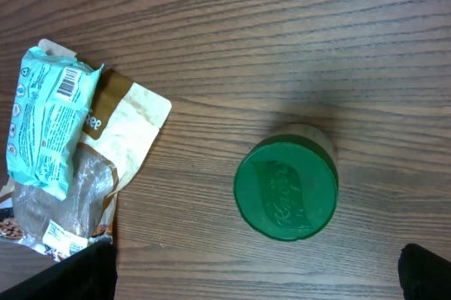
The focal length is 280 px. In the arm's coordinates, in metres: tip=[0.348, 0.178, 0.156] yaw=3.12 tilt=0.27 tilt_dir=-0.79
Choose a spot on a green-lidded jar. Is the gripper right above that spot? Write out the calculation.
Green-lidded jar: pixel (287, 175)
Going straight down, the gripper lands at: (290, 181)
Offset right in the picture ≈ -0.002 m
Offset up in the picture ≈ 0.004 m
Picture right, in the arm's axes = (cos(yaw), sin(yaw)) = (cos(3.12), sin(3.12)) = (-1.000, 0.022)
Picture up, in the arm's axes = (-sin(yaw), cos(yaw)) = (-0.022, -1.000)
Move = offset right * picture right + offset up * picture up = -0.002 * (-1.000, 0.022) + 0.004 * (-0.022, -1.000) = (0.002, -0.004) m
Target = tip + move = (0.348, 0.178) + (0.002, -0.004) = (0.350, 0.174) m
Distance to move = sqrt(0.002^2 + (-0.004)^2) = 0.004 m
Lined up (within 0.02 m)? 0.004 < 0.02, so yes
